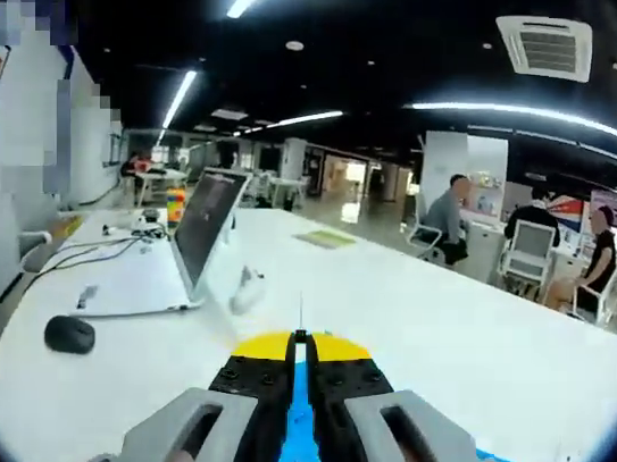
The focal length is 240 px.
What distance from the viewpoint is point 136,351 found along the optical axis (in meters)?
0.239

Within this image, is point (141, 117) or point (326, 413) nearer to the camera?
point (326, 413)

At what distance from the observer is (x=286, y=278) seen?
1.887ft

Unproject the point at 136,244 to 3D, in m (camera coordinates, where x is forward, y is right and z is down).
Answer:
(0.577, -0.504, 0.046)

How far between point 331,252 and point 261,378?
753 mm

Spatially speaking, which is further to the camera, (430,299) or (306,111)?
(306,111)

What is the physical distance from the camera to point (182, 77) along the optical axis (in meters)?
3.093

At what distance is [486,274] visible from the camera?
2166 millimetres

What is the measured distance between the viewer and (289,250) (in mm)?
787

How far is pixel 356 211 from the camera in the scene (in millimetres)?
4436

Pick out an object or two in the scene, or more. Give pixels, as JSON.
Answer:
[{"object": "thin wire-like lead", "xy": [300, 311]}]

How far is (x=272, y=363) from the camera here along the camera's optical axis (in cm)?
7.7

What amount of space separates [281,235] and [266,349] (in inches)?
33.82

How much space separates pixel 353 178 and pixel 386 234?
128.5 cm

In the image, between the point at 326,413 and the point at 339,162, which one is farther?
the point at 339,162

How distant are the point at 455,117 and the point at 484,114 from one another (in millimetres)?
628

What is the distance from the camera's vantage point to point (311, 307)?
46.0 centimetres

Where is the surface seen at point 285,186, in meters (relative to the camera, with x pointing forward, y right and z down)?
(4.761, -0.455, -0.892)
